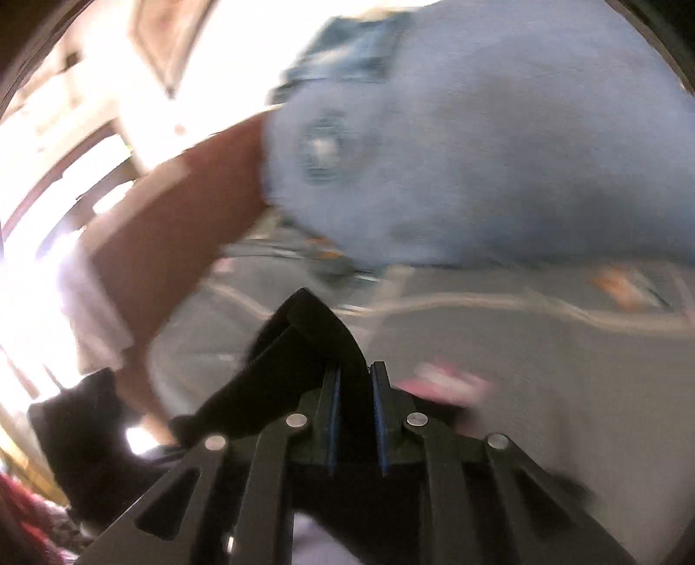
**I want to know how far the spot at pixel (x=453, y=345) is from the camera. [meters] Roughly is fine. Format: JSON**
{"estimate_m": 0.28}

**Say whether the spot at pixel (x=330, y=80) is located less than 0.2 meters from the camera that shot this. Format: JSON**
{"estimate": false}

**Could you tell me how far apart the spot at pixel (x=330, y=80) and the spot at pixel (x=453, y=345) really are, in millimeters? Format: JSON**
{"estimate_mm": 515}

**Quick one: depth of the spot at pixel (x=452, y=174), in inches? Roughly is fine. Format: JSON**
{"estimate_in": 13}

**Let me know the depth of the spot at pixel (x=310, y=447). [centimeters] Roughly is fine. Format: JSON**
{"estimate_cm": 7}

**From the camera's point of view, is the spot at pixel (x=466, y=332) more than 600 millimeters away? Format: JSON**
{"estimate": false}

